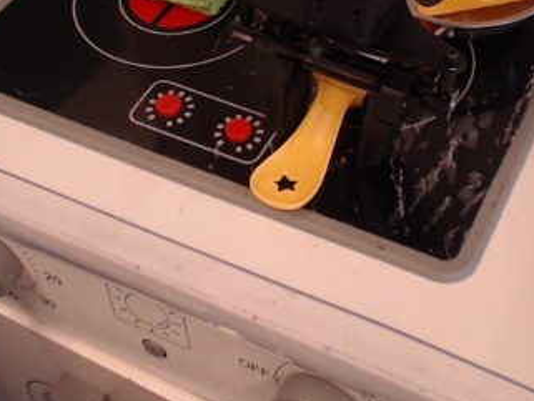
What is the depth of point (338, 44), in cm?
40.4
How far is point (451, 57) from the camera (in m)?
0.40
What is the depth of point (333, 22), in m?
0.40
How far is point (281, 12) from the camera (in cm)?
41.3
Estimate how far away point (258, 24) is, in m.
0.43
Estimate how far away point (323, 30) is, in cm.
40.7
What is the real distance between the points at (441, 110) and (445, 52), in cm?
2.6
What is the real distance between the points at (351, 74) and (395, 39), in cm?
2.7
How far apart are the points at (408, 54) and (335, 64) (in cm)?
3.7
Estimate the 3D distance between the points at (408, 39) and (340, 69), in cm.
3.4
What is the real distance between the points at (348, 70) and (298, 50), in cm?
2.3
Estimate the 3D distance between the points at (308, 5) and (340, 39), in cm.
1.8
